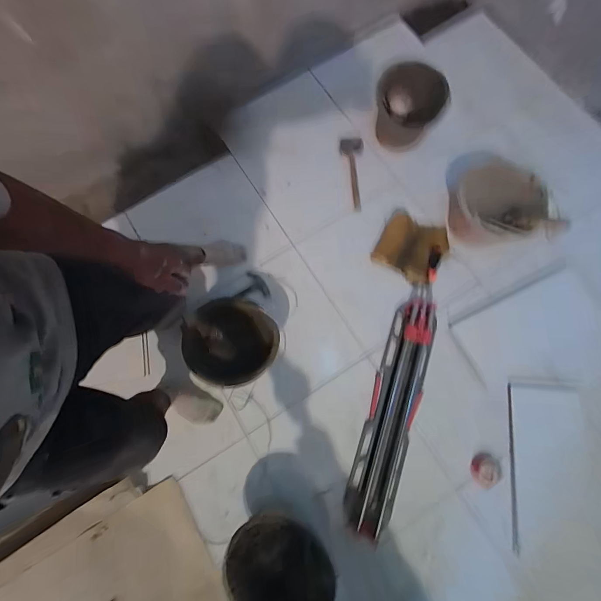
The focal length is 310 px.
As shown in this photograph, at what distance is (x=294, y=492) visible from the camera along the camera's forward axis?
1014 mm

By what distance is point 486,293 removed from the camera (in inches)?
44.99

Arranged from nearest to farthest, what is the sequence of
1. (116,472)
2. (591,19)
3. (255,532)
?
(116,472), (255,532), (591,19)

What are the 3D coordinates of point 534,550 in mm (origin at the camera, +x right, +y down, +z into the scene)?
(849, 906, 1107)

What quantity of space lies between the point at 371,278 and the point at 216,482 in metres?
0.91

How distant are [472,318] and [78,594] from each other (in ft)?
5.02

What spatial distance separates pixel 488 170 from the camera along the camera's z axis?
115.2cm

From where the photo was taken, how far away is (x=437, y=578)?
125.3cm

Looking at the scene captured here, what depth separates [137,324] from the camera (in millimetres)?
666

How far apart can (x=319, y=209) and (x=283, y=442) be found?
0.90m

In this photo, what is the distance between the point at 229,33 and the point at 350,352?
1.25 m

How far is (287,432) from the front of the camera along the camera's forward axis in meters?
1.05

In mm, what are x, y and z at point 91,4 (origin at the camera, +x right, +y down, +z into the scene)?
(-644, -915, 942)

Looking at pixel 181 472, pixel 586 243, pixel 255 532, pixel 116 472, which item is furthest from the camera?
pixel 586 243

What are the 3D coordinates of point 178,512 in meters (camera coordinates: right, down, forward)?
(-0.401, 0.697, 1.002)

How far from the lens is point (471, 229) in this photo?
3.887ft

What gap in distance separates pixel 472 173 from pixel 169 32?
122.8cm

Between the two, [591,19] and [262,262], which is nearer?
[262,262]

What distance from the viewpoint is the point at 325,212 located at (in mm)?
1252

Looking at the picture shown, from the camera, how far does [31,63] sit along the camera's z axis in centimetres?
87.5

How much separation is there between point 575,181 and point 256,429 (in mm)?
1519

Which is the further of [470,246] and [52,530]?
[470,246]

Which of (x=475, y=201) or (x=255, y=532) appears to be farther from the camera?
(x=475, y=201)
